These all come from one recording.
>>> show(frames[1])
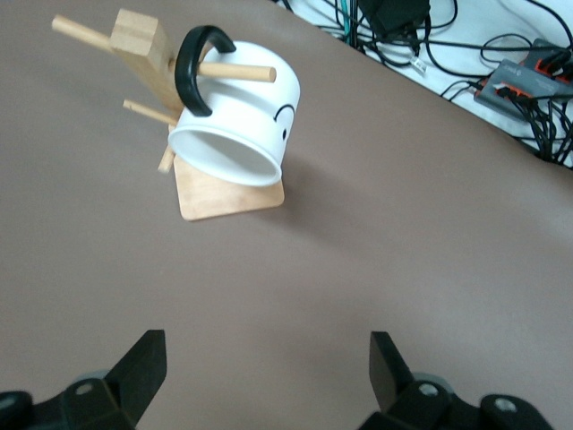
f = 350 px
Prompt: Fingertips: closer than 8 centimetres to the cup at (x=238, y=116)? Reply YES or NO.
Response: NO

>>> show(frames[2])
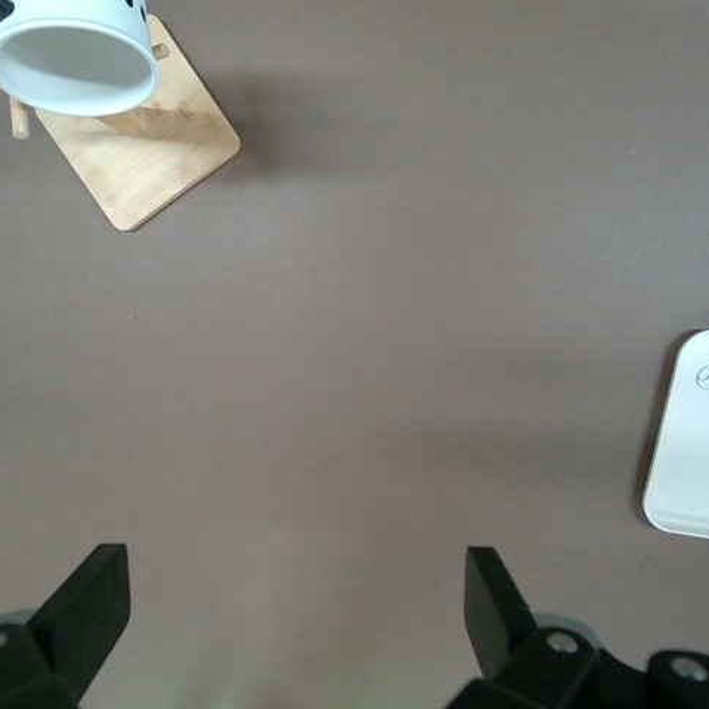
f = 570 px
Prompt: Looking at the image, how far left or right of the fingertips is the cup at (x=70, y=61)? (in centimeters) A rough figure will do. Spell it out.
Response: left: sixteen centimetres

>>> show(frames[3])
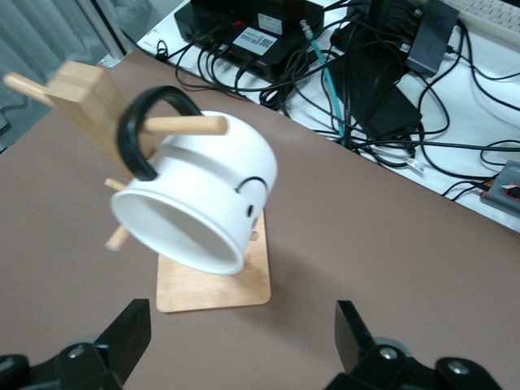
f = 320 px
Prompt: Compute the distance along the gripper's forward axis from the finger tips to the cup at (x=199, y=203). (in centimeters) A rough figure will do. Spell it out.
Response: two centimetres

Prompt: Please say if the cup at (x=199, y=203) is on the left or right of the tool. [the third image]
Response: left

